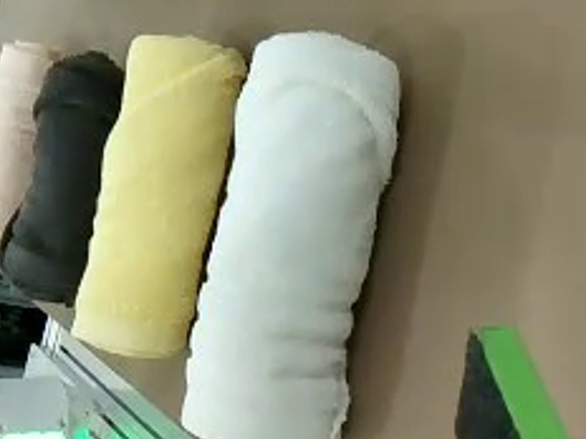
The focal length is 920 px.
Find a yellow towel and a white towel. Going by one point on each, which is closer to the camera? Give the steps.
Yellow towel: pixel (175, 127), depth ≈ 57.6 cm
White towel: pixel (319, 102), depth ≈ 42.6 cm
Depths: 42.6 < 57.6
Answer: white towel
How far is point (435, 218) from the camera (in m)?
0.436
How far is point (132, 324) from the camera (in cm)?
57.1
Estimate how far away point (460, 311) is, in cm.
40.8
